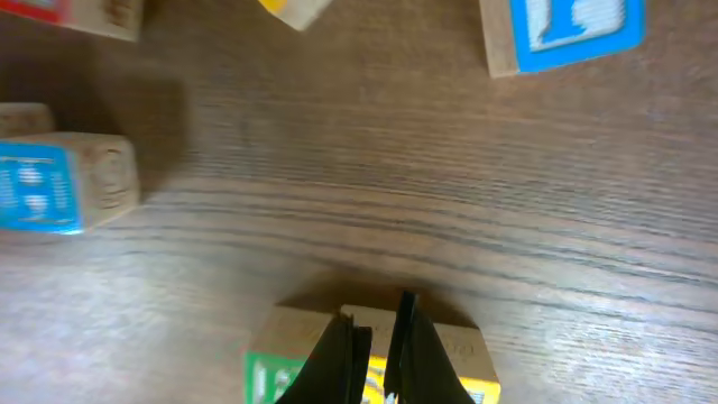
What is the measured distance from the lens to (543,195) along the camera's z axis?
136 mm

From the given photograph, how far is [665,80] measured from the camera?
12.1 cm

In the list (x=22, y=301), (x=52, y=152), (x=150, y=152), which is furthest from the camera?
(x=22, y=301)

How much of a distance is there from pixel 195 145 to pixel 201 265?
0.053 metres

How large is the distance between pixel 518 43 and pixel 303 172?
0.085 m

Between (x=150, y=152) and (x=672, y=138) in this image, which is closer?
(x=672, y=138)

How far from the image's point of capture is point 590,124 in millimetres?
128

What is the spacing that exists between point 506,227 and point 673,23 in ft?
0.277

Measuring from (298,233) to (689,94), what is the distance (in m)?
0.148

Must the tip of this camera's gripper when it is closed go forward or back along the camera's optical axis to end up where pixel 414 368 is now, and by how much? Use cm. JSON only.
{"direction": "back", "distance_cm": 3.1}

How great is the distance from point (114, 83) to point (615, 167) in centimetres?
19.1

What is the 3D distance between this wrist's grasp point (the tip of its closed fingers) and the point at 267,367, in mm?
53

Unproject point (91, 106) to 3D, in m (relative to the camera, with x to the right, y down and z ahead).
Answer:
(-0.106, -0.038, 0.144)

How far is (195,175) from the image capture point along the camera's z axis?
148 millimetres

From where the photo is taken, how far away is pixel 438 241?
0.477 ft

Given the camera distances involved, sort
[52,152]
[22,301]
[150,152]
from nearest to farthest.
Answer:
1. [52,152]
2. [150,152]
3. [22,301]

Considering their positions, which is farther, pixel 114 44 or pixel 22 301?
pixel 22 301

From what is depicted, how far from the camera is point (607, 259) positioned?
14.0 cm

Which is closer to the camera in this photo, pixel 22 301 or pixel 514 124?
pixel 514 124

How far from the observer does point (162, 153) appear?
0.147 metres

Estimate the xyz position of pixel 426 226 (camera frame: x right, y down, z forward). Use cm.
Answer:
(2.8, 1.0, 14.4)

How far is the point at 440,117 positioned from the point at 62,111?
0.494 feet

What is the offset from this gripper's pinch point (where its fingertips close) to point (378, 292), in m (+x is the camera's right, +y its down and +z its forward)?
(0.010, 0.004, 0.059)

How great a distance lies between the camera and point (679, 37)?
0.386 feet

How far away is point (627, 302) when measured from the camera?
0.144 meters

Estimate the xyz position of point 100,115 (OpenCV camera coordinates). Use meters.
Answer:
(-0.103, -0.034, 0.145)

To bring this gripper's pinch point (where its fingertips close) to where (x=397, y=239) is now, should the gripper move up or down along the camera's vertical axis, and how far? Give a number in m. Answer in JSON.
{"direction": "up", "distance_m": 0.019}
